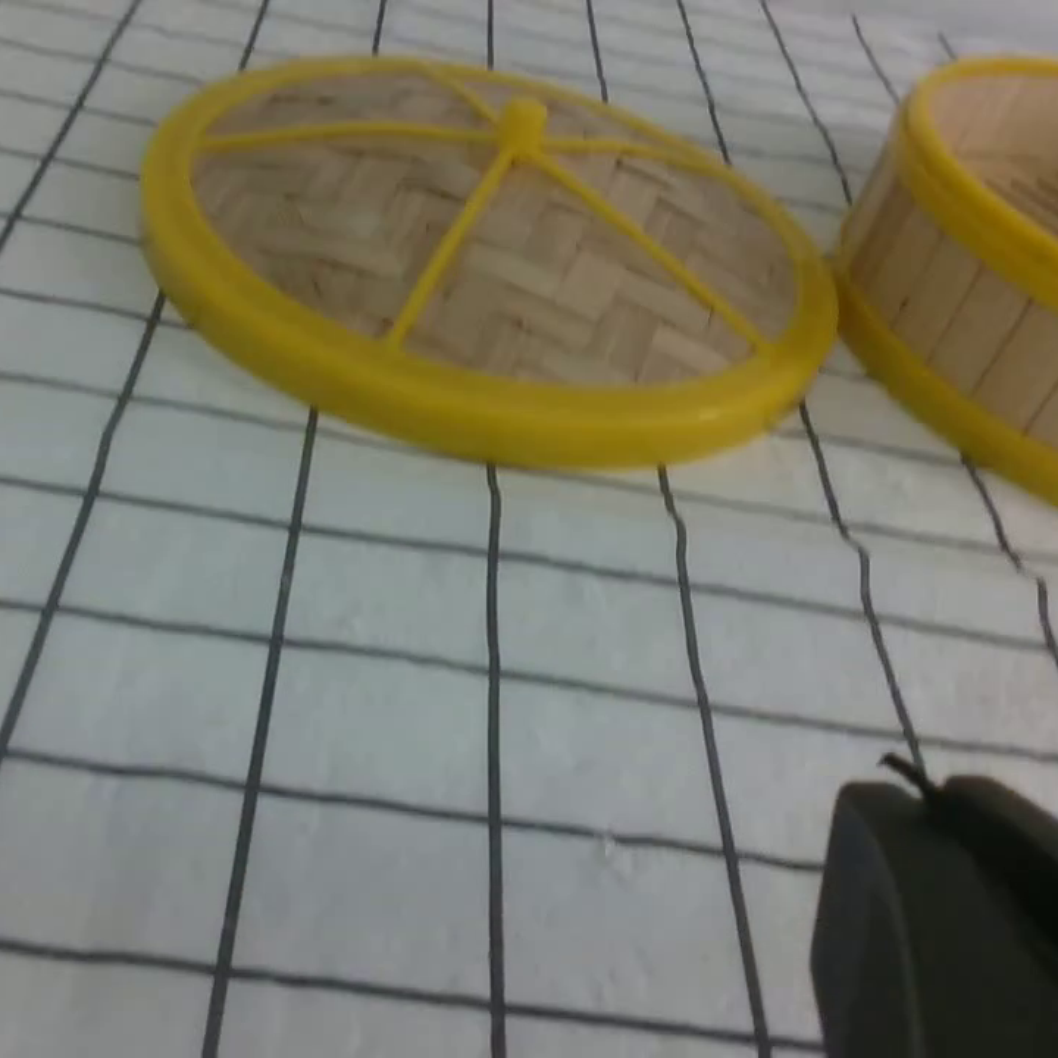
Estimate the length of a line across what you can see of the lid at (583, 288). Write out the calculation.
Real size ≈ 20.9 cm
Edges: (142, 186), (830, 346)
Apparent size = √((830 - 142)² + (346 - 186)²) = 706 px
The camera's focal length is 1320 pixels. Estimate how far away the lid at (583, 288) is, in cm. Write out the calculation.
Distance from the camera = focal length · real size / apparent size = 1320 · 20.9 / 706 = 39.1 cm
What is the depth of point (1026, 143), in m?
0.500
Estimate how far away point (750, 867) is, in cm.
26.1
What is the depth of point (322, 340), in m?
0.346
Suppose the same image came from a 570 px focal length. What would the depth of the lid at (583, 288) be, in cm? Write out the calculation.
Distance from the camera = focal length · real size / apparent size = 570 · 20.9 / 706 = 16.9 cm
